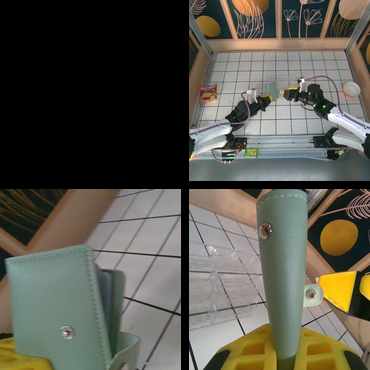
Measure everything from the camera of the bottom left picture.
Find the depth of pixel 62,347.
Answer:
0.155 metres
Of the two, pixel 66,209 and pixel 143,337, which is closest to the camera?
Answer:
pixel 143,337
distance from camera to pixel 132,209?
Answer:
0.626 metres
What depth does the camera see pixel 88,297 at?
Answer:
0.142 metres
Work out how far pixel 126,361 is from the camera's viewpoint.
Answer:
0.144 metres
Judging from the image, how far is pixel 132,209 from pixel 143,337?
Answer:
0.379 metres
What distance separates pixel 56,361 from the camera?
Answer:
0.158 metres
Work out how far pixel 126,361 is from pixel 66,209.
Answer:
0.677 metres
